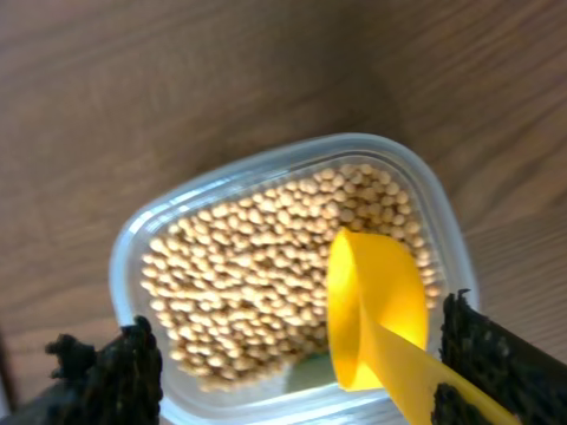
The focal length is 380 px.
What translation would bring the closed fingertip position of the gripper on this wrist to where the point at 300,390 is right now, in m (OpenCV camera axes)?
(0.007, 0.049, 0.085)

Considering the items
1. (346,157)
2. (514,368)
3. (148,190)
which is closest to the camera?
(514,368)

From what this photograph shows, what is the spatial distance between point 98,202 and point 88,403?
0.720 feet

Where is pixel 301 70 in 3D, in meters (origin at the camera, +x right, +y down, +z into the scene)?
(0.012, -0.091, 0.243)

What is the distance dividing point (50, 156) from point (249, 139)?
145mm

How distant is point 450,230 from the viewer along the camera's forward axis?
0.162 metres

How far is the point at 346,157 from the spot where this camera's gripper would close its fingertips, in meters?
0.105

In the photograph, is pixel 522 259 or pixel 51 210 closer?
pixel 522 259

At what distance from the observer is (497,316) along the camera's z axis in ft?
0.740

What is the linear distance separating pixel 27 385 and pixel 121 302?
0.523ft

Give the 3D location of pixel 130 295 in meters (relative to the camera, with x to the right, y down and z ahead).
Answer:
(-0.075, 0.041, 0.187)

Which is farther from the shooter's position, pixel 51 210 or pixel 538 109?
pixel 51 210

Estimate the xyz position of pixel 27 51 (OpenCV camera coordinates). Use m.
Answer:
(-0.183, -0.116, 0.273)

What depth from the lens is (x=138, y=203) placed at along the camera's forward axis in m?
0.261

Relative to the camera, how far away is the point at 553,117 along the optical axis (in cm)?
22.1

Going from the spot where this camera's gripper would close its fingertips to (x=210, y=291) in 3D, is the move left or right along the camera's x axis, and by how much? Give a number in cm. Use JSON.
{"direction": "left", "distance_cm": 3.9}

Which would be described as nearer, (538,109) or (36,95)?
(538,109)

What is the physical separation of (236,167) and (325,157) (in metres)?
0.041

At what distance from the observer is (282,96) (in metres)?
0.245

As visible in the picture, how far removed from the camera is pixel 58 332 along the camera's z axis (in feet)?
0.887

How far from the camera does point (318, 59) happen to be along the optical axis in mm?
242

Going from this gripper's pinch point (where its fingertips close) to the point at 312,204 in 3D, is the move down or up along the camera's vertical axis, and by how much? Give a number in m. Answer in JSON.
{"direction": "up", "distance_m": 0.038}

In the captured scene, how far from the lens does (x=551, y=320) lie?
0.725 feet

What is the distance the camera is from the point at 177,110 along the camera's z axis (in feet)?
0.840

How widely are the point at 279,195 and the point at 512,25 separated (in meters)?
0.174

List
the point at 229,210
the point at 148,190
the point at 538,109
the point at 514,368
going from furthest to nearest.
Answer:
the point at 148,190
the point at 538,109
the point at 229,210
the point at 514,368

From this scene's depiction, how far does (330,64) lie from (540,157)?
0.137 meters
